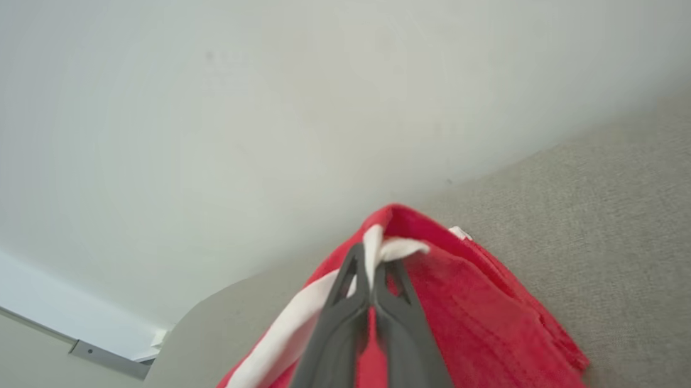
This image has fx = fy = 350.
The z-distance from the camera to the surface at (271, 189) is 58 centimeters.
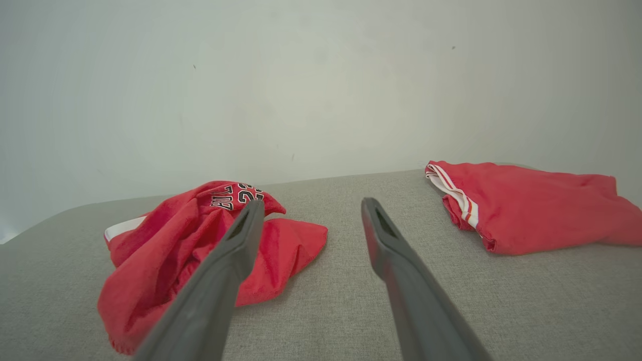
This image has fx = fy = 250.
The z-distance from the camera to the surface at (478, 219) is 26 centimeters.
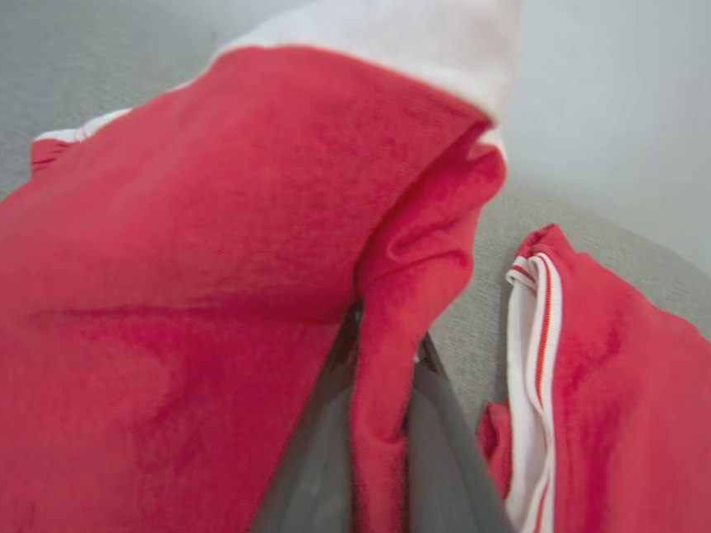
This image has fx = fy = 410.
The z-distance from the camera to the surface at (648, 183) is 35 centimeters.
